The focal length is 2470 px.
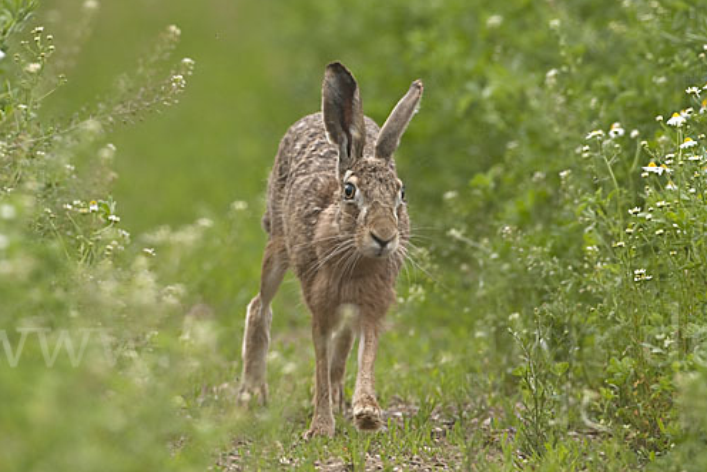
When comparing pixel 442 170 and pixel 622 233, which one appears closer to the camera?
pixel 622 233

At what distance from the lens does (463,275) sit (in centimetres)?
1952

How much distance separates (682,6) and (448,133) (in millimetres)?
7842

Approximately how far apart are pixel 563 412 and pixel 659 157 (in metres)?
1.79

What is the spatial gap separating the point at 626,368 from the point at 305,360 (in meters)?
5.80

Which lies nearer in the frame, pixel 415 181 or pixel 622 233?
pixel 622 233

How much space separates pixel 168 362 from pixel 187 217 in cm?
1753

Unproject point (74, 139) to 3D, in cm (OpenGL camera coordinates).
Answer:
(-148, 51, -1309)

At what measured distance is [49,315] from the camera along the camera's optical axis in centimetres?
1032

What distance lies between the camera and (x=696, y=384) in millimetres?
10195

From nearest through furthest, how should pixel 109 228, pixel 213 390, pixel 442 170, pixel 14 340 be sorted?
1. pixel 14 340
2. pixel 109 228
3. pixel 213 390
4. pixel 442 170

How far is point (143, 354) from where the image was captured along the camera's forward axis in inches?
449

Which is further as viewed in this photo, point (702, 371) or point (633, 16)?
point (633, 16)

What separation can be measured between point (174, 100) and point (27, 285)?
3827 mm

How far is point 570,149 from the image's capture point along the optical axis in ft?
57.4

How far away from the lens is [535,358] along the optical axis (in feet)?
46.3

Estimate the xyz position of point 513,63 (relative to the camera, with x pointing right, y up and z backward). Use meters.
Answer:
(1.45, 1.55, -22.28)

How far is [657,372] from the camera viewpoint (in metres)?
13.3

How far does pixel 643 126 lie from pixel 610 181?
70 centimetres

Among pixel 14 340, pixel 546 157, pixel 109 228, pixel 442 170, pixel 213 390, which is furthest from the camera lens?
pixel 442 170

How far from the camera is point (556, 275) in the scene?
53.0 feet

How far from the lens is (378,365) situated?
1796 cm

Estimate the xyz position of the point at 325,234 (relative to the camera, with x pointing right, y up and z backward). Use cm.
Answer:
(-17, 1, -1469)
